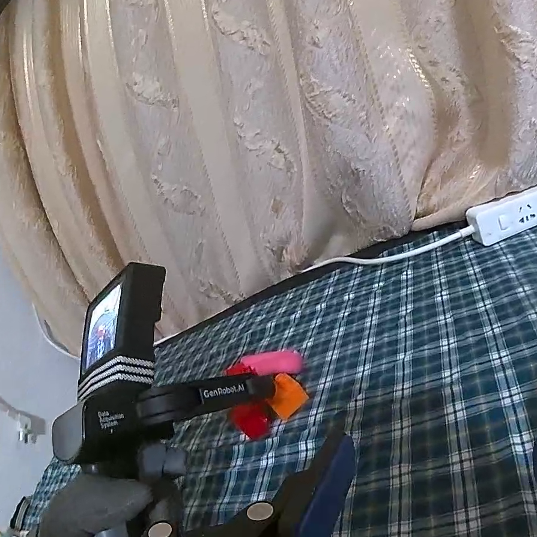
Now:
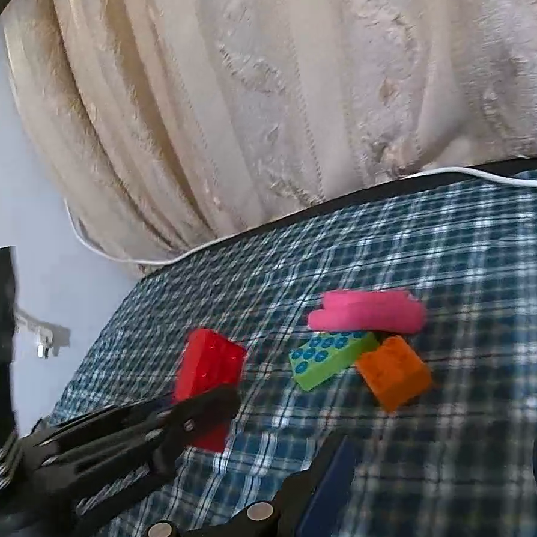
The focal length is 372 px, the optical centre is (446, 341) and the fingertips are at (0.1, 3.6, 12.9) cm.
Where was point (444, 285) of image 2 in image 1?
[318, 342]
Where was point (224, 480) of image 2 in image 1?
[194, 520]
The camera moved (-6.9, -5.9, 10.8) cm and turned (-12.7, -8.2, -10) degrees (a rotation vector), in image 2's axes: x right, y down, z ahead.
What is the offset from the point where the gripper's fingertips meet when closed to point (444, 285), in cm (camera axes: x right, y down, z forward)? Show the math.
Same point in image 1: (318, 342)
Lens distortion: too large to triangulate
Estimated depth ≈ 27.0 cm
Right of the camera = (x − centre x) × depth / focal length = (444 − 446) × 27.0 / 372 = -0.1 cm
Down from the camera = (y − centre y) × depth / focal length = (285 − 341) × 27.0 / 372 = -4.1 cm
Offset = (right, down, depth) − fingertips = (-0.1, -4.1, 27.0) − (0.1, 3.6, 12.9) = (-0.2, -7.7, 14.1) cm
Would the fingertips close on that exact spot? no
